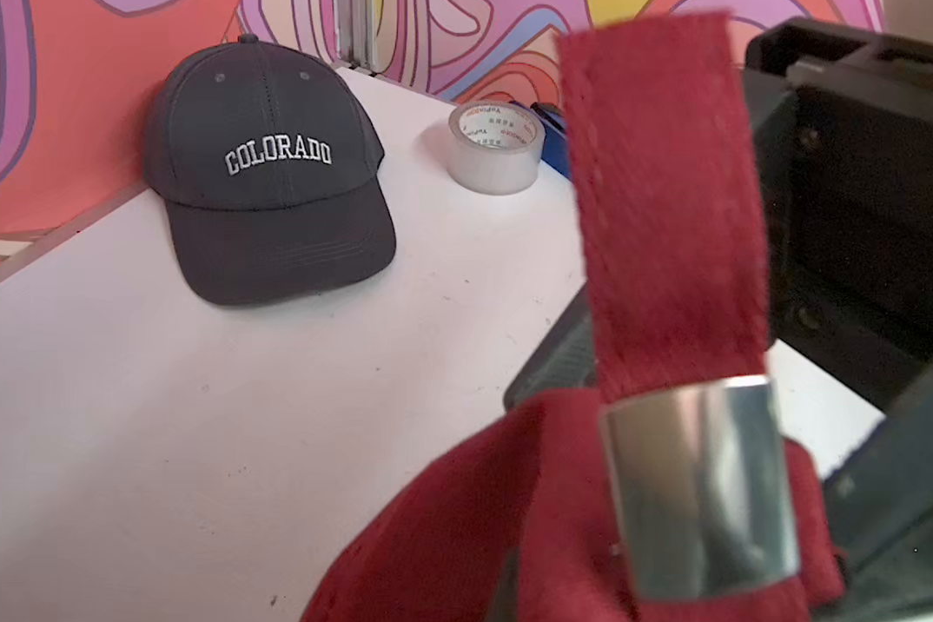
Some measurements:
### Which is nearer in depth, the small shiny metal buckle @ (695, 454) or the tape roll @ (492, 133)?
The small shiny metal buckle

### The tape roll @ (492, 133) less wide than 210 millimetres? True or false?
True

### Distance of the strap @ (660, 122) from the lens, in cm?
6.3 centimetres

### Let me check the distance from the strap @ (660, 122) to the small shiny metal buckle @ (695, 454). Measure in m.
0.034 metres

